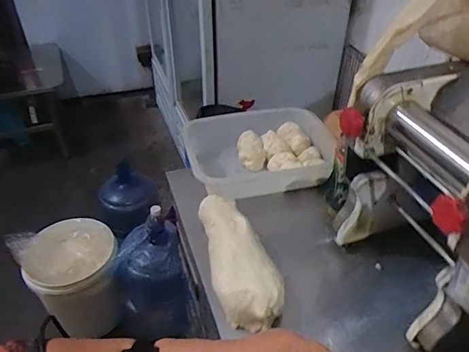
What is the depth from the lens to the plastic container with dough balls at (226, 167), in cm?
101.4
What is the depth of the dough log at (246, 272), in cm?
77.0
